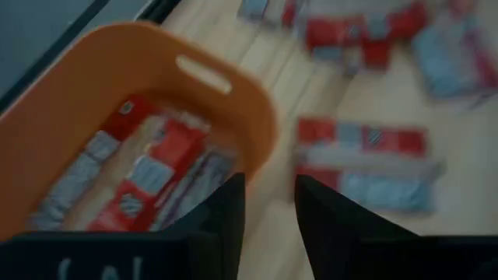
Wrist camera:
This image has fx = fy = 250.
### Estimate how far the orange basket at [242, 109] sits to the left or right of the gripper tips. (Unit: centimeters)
Left: 1.9 cm

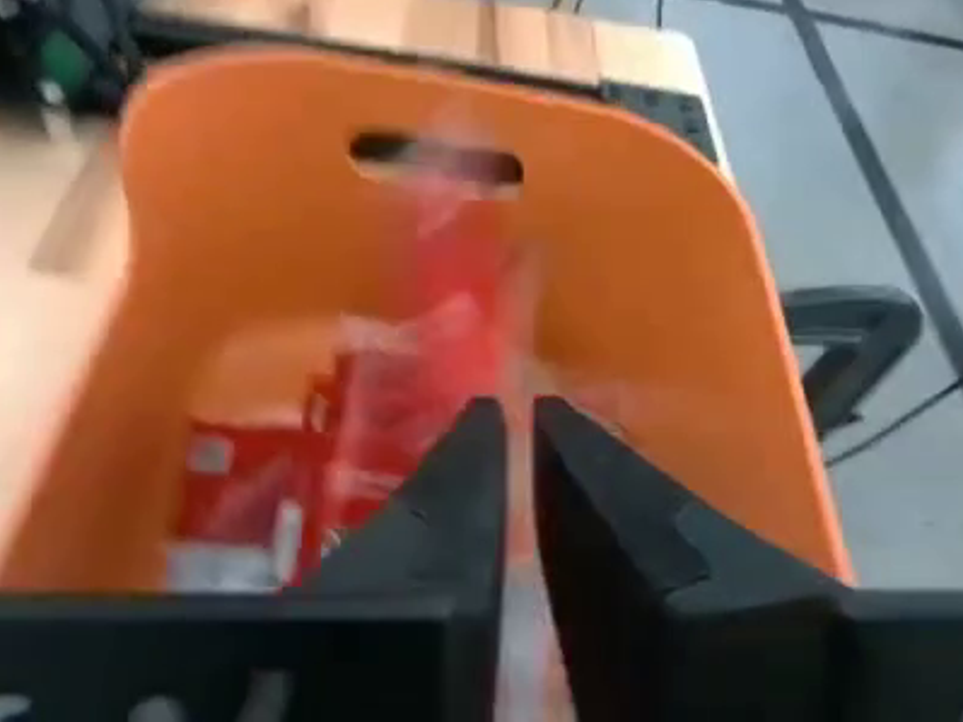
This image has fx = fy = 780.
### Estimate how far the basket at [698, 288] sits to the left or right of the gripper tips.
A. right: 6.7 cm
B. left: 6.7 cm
A

